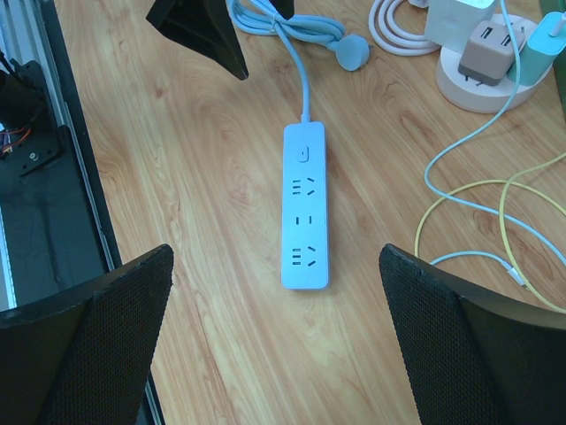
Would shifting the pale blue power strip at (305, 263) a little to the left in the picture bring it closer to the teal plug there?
No.

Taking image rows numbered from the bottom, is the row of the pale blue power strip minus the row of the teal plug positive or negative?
Negative.

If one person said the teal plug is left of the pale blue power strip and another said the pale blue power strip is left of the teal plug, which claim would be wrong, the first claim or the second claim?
The first claim.

